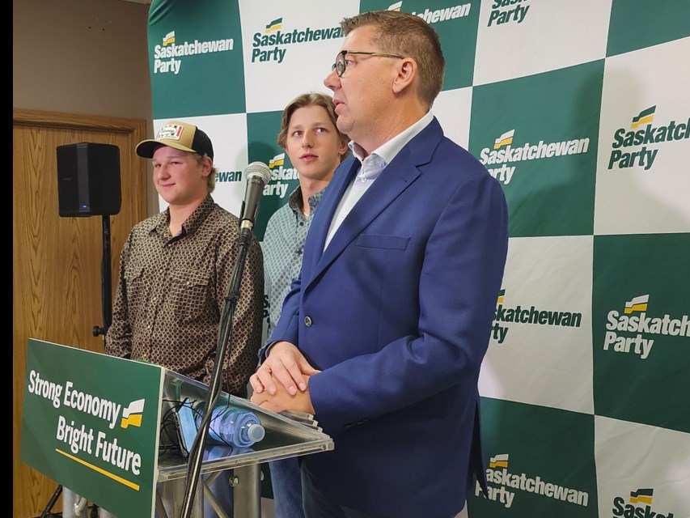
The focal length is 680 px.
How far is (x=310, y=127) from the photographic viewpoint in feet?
8.54

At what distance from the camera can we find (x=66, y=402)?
1319 millimetres

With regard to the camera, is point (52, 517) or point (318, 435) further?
point (52, 517)

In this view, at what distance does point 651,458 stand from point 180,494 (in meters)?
1.35

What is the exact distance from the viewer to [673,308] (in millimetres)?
1878

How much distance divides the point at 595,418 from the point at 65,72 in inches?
148

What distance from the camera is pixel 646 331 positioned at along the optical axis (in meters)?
1.92

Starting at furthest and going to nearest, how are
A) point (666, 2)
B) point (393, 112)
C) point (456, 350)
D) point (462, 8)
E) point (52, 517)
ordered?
point (52, 517) > point (462, 8) > point (666, 2) > point (393, 112) > point (456, 350)

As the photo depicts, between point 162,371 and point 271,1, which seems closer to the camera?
point 162,371

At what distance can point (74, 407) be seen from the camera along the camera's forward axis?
129 centimetres

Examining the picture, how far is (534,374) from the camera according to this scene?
7.27ft

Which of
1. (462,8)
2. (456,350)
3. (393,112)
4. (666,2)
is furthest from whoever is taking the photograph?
(462,8)

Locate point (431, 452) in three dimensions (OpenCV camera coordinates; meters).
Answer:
(0.18, 0.39, 1.37)

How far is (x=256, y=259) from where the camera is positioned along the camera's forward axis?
2.61m

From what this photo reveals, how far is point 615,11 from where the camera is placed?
2013 millimetres

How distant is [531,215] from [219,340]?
1.40 m

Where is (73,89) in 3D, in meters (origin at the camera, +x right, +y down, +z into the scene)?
(-1.72, -1.07, 4.33)

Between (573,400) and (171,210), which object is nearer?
(573,400)

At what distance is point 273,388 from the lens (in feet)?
4.48

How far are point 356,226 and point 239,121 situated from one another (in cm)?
190

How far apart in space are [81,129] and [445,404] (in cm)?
373

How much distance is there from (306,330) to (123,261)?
4.94ft

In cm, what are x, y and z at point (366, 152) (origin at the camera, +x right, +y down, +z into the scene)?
(5, -25, 160)
